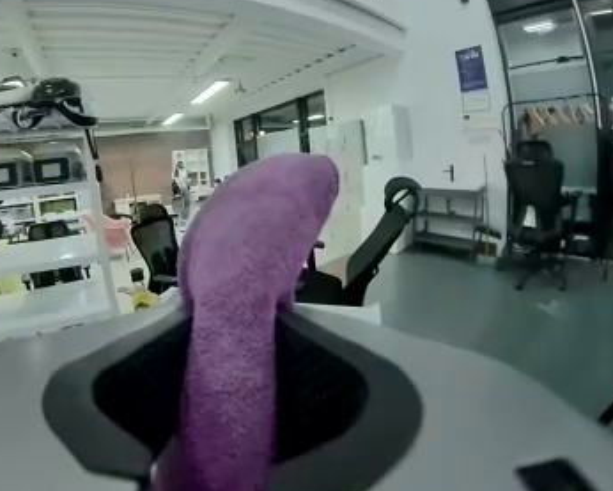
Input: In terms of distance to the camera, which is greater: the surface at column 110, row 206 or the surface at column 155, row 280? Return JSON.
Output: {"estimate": "surface at column 110, row 206"}
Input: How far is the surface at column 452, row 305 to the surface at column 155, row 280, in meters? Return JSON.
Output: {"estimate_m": 2.32}
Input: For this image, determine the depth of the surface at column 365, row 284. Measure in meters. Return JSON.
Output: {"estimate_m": 1.37}
